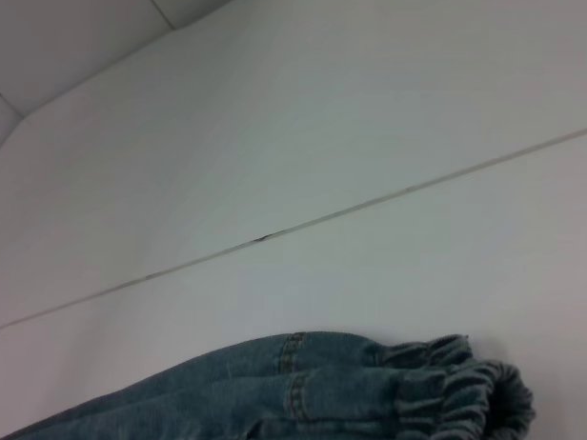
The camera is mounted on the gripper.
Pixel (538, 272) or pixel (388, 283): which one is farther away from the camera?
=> pixel (388, 283)
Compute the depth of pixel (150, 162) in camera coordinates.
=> 64.1 cm
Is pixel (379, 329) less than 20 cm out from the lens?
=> no
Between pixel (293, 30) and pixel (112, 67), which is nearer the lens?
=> pixel (293, 30)
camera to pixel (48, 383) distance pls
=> 45.3 cm
